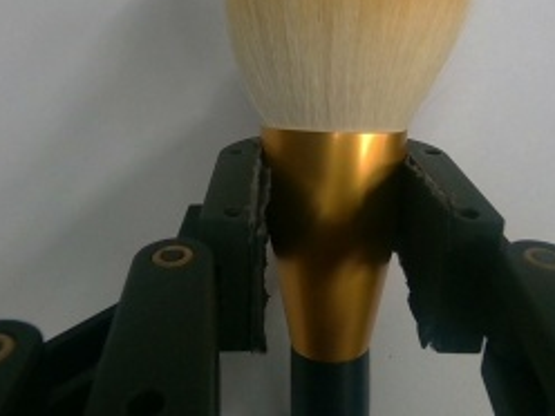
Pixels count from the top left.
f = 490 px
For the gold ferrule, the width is 0.021 m.
